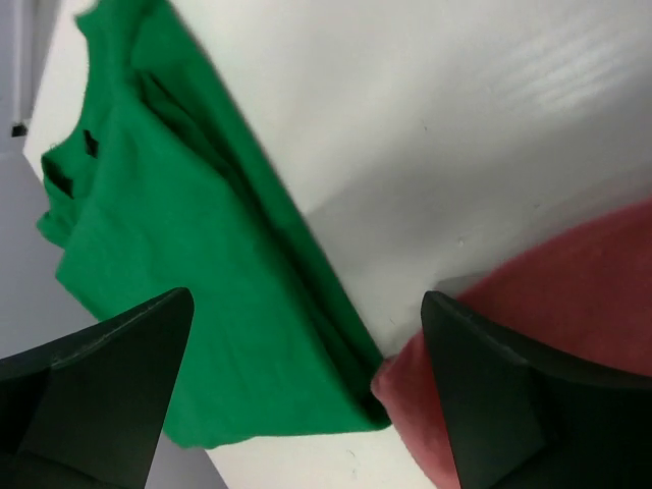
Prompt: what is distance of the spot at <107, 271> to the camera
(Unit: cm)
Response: The camera is 27.2 cm from the spot at <107, 271>.

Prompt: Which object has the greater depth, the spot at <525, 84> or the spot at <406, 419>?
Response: The farther one is the spot at <406, 419>.

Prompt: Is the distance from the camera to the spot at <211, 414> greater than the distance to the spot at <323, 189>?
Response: Yes.

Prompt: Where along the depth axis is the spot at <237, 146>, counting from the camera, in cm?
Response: The camera is 16.9 cm from the spot at <237, 146>.

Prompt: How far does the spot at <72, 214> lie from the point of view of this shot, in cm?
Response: I'd say 29.2 cm.

